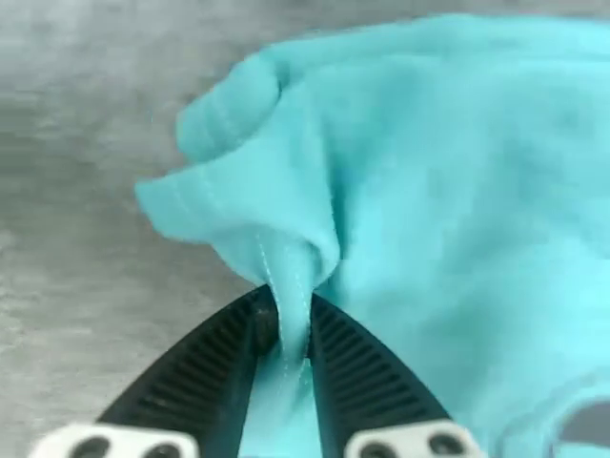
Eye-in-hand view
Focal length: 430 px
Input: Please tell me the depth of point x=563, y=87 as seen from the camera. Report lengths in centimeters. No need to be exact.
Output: 12 cm
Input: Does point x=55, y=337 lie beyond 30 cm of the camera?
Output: no
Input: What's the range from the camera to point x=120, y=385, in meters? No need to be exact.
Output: 0.17 m
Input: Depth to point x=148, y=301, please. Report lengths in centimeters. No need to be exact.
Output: 15 cm
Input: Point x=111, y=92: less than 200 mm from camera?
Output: yes
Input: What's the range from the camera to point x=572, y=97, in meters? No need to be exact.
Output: 0.12 m
